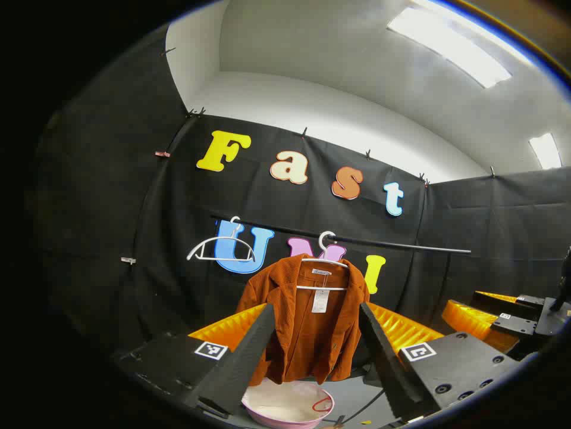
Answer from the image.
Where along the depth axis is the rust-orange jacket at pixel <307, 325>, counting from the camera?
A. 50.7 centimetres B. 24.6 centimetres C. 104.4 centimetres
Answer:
A.
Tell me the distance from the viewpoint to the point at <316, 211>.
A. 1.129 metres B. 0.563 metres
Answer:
A.
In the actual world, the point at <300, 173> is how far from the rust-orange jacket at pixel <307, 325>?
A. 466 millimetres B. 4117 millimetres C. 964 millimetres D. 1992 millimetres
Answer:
C.
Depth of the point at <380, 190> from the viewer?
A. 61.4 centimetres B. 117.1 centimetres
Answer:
B.
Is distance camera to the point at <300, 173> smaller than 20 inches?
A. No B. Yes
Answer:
A.
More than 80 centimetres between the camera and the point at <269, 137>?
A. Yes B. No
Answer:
A.
